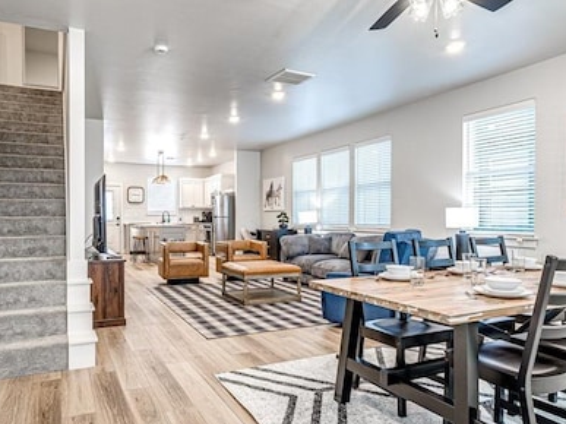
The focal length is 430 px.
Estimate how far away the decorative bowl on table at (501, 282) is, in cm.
212.3
